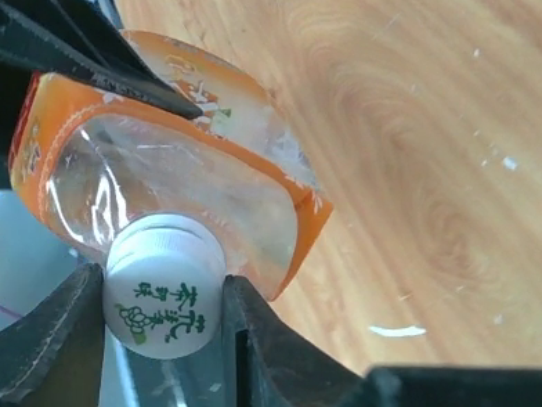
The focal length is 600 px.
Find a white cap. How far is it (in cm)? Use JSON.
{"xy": [166, 258], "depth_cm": 13.3}
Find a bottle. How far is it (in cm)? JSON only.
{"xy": [126, 188], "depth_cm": 16.9}
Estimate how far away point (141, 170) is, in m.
0.171
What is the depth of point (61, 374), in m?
0.098
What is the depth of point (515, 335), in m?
0.280
